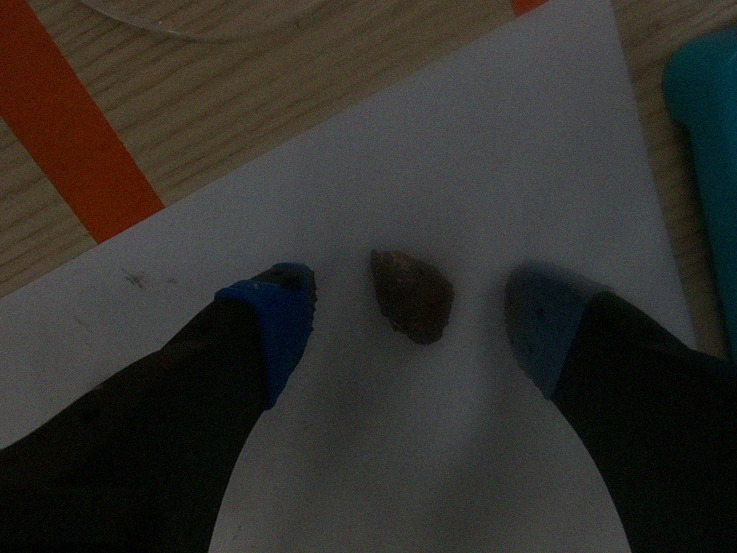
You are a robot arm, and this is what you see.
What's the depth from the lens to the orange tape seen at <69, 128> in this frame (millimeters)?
Close to 104 mm.
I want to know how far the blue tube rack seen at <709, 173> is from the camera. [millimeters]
It's about 111 mm away.
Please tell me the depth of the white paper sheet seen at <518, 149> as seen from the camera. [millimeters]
About 116 mm.
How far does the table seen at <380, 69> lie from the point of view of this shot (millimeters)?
Roughly 107 mm from the viewpoint.
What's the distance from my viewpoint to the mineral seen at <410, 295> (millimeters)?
It's 106 mm away.
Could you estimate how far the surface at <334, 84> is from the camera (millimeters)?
Roughly 107 mm from the viewpoint.
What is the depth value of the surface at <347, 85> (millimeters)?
Around 107 mm.
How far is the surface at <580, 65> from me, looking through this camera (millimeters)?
I'd estimate 110 mm.
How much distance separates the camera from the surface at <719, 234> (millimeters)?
117 mm, roughly.
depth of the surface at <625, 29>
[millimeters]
It's about 109 mm away.
